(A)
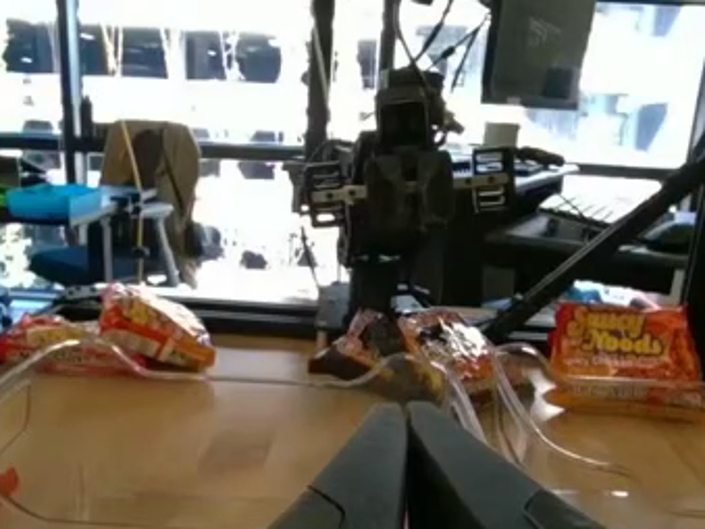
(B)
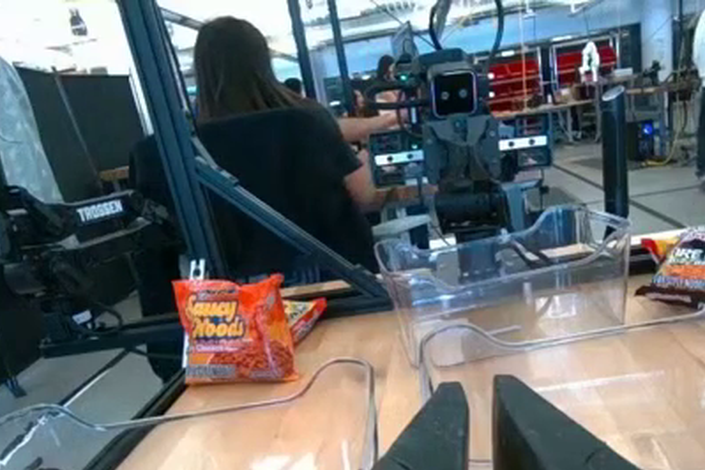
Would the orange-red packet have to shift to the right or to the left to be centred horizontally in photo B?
right

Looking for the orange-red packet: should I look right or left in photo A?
right

